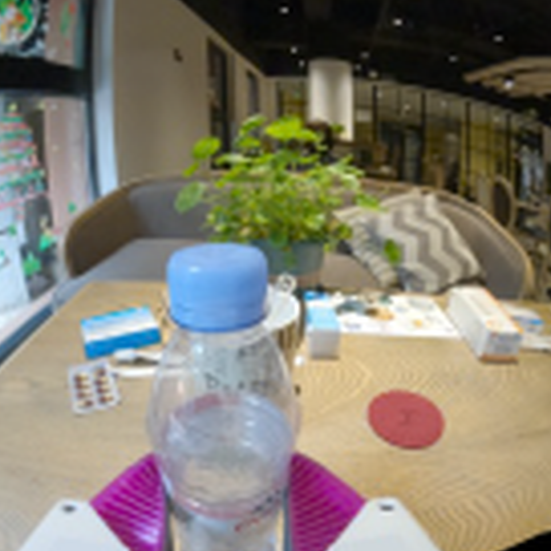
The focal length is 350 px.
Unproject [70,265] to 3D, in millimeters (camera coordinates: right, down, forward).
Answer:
(-730, -53, 1126)

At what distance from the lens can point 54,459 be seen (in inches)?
9.68

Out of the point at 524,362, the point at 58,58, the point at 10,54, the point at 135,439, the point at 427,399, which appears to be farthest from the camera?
the point at 58,58

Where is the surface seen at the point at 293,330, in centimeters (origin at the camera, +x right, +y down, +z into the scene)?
(1.4, 4.1, 26.9)

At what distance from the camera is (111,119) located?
60.82 inches

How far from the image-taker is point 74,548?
5.8cm

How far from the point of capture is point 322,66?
4486mm

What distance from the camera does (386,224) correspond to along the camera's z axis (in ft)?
4.360

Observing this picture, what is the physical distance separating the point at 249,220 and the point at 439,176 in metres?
6.225

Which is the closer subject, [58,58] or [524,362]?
[524,362]

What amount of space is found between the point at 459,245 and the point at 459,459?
1198 millimetres

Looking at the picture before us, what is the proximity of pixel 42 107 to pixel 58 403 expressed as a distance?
4.656ft

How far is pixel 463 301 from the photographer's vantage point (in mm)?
520

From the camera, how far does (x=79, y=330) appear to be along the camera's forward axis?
0.472 metres

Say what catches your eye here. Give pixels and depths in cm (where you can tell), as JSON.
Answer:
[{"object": "wooden table", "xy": [18, 431], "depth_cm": 26.7}, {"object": "clear plastic water bottle", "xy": [224, 411]}, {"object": "pale blue cap", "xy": [220, 285], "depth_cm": 8.7}, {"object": "leafy potted plant", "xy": [281, 188], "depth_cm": 48.9}, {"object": "flat red round coaster", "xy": [407, 419], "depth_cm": 33.6}]

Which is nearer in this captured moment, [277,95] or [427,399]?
[427,399]

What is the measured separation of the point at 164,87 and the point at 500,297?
237.2 cm

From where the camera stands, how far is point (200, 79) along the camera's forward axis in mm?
2980
